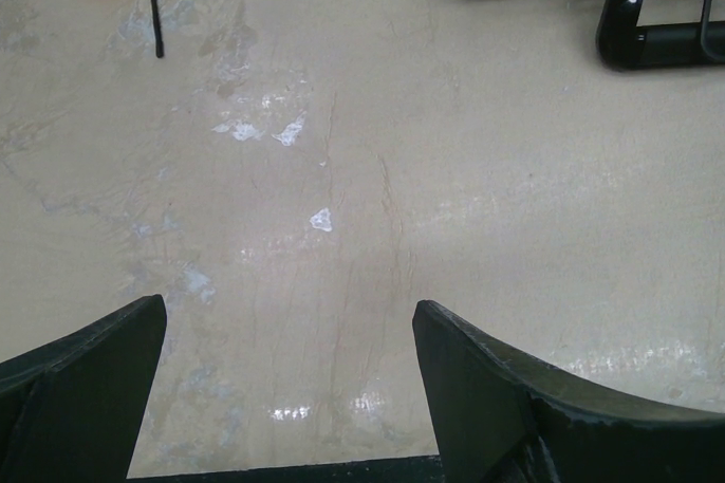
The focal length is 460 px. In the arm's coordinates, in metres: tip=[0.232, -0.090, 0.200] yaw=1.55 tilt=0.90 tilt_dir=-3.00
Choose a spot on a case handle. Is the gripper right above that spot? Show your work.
Case handle: at (671, 39)
Where the gripper would land: (349, 276)
Error right in the image ≈ 0.201 m
Error up in the image ≈ 0.150 m
Image right, in the arm's axes = (cos(yaw), sin(yaw)) = (cos(1.55), sin(1.55)) = (0.021, 1.000)
Image up, in the arm's axes = (-sin(yaw), cos(yaw)) = (-1.000, 0.021)
Move = error right × image right + error up × image up = 0.201 × (0.021, 1.000) + 0.150 × (-1.000, 0.021) = (-0.146, 0.204) m
New position = tip + move = (0.232, -0.090) + (-0.146, 0.204) = (0.086, 0.114) m
Length of the move = √((-0.146)² + 0.204²) = 0.251 m
Lined up (within 0.02 m)? 0.251 ≥ 0.02, so no
